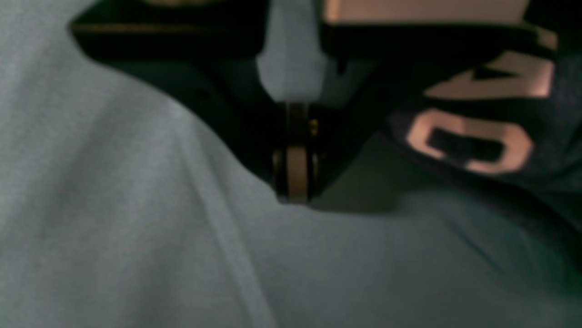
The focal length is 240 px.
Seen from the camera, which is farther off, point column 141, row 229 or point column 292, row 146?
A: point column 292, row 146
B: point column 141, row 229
B: point column 141, row 229
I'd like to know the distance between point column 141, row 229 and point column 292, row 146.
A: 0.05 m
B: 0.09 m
B: 0.09 m
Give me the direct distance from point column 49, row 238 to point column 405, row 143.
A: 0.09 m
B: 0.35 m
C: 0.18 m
C: 0.18 m
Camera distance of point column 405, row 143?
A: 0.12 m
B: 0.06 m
A: 0.12 m
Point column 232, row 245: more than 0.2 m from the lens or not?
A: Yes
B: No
B: No
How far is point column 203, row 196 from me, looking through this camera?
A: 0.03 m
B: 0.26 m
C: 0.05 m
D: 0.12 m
D: 0.12 m
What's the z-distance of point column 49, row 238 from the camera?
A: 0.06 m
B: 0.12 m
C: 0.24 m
B: 0.12 m
